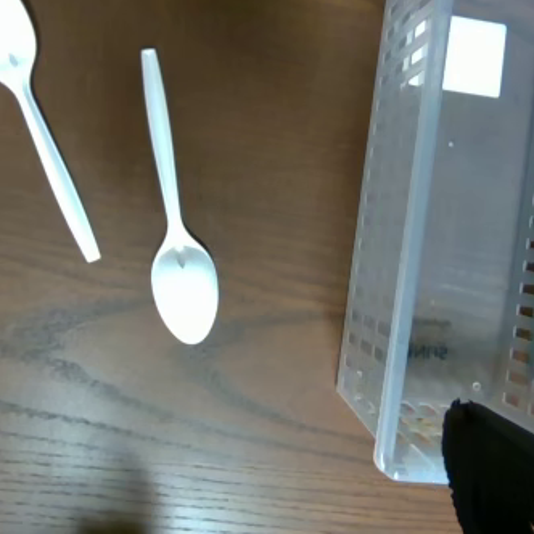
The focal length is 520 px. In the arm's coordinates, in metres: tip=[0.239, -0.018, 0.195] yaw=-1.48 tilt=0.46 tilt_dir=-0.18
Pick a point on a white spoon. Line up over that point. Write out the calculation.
White spoon: pixel (182, 266)
Going straight down, the gripper lands at: (157, 300)
Error right in the image ≈ 0.014 m
Error up in the image ≈ 0.020 m
Image right, in the arm's axes = (cos(yaw), sin(yaw)) = (cos(-1.48), sin(-1.48)) = (0.091, -0.996)
Image up, in the arm's axes = (-sin(yaw), cos(yaw)) = (0.996, 0.091)
Move = error right × image right + error up × image up = 0.014 × (0.091, -0.996) + 0.020 × (0.996, 0.091) = (0.021, -0.012) m
Goal = tip + move = (0.239, -0.018) + (0.021, -0.012) = (0.260, -0.030) m
Distance to move = √(0.021² + (-0.012)²) = 0.024 m
Lined up before the move (within 0.02 m)? 0.024 ≥ 0.02, so no
